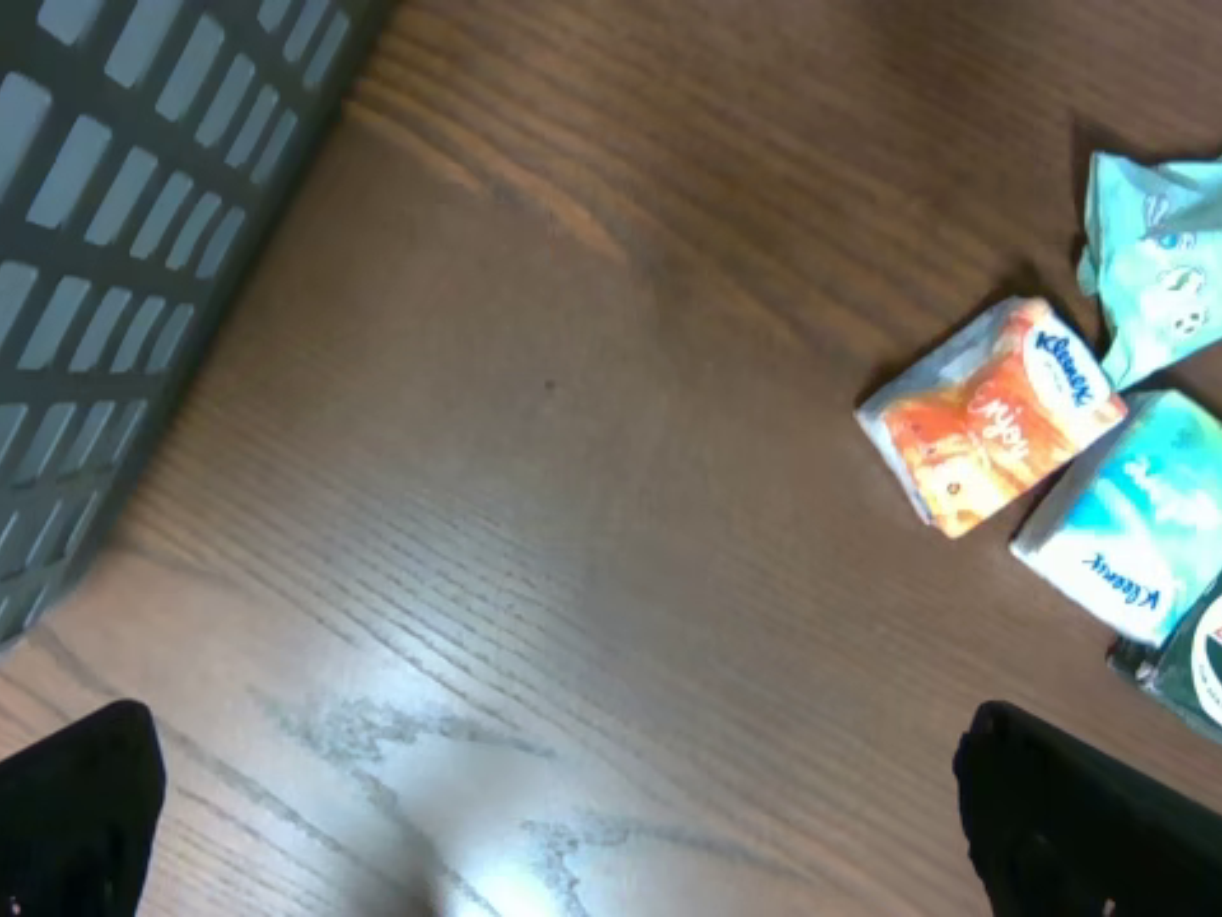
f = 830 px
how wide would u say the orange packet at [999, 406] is 7.4 centimetres
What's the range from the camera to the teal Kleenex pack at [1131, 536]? 27.4 centimetres
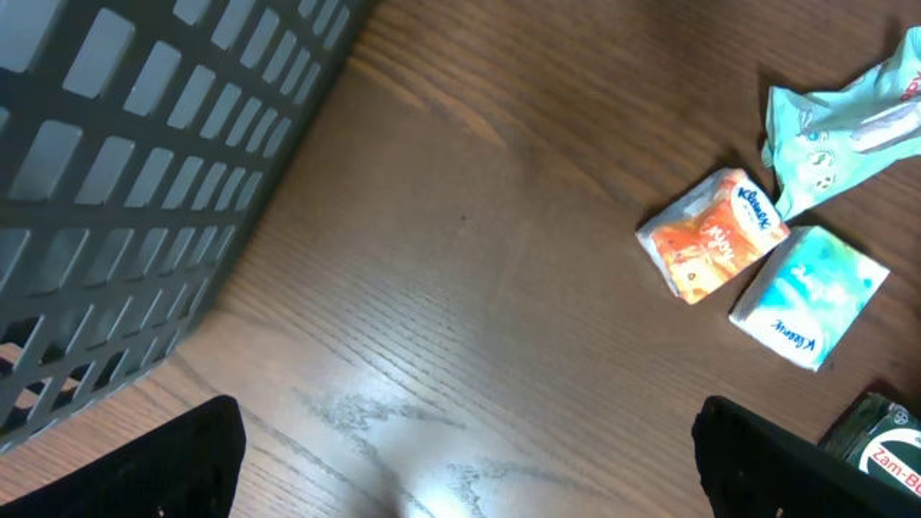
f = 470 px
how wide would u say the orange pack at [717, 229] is 7.5 centimetres
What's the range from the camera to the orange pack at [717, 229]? 27.4 centimetres
